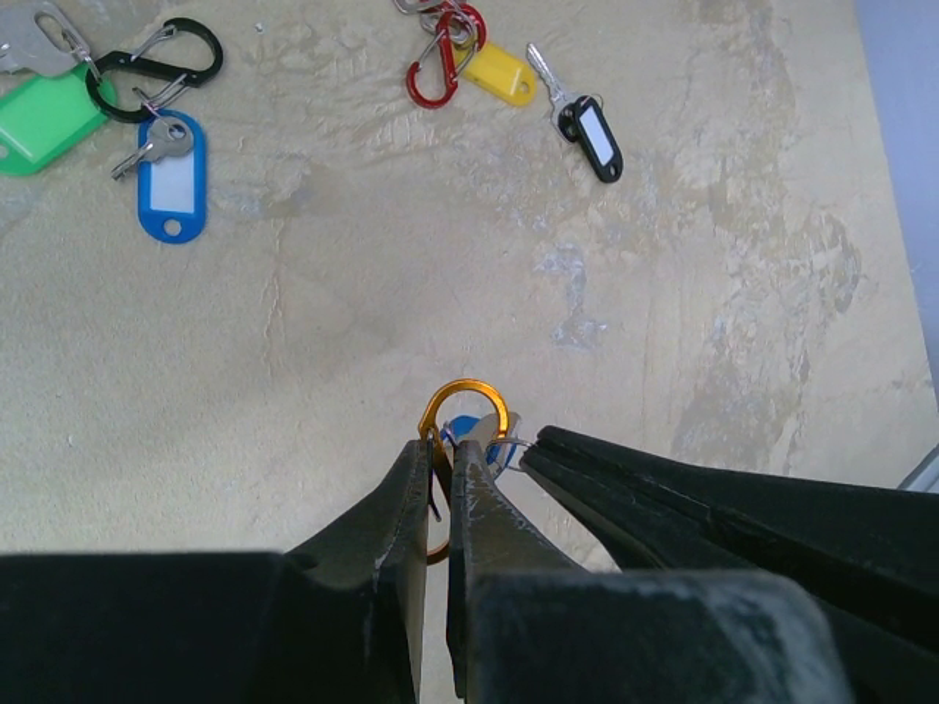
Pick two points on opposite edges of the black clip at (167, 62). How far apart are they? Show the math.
Actual span ≈ 5.1 cm
Edges: (97, 105), (214, 35)
Apparent span = √((214 - 97)² + (105 - 35)²) = 136 px
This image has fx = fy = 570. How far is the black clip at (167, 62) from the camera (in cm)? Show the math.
Depth = focal length · actual span / apparent span = 570 · 5.1 / 136 = 21.4 cm
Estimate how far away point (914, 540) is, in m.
0.09
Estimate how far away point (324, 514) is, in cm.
23.9
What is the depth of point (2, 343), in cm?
18.6
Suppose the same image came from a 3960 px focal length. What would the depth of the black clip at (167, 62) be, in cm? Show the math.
Depth = focal length · actual span / apparent span = 3960 · 5.1 / 136 = 148.5 cm
